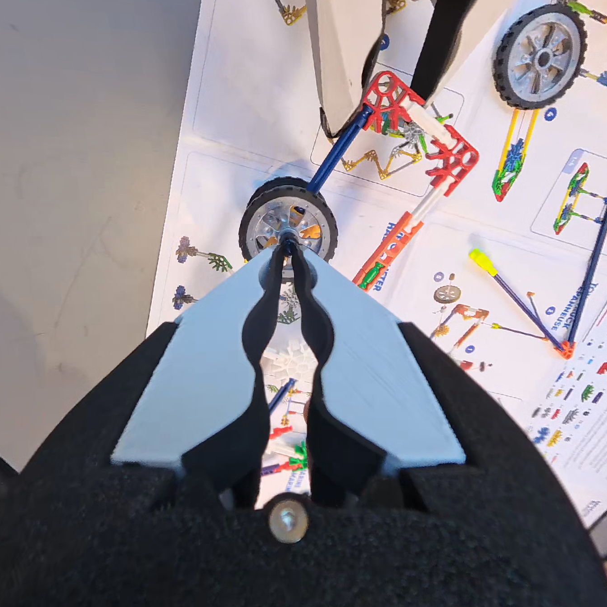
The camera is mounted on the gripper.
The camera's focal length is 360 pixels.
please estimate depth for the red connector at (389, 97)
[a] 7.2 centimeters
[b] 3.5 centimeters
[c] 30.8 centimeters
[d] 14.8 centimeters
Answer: d
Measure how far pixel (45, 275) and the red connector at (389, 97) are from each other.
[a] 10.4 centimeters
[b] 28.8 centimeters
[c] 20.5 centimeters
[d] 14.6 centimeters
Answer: c
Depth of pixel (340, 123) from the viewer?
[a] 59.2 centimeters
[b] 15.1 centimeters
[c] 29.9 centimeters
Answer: b
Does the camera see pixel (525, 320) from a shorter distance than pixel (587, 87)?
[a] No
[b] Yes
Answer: a
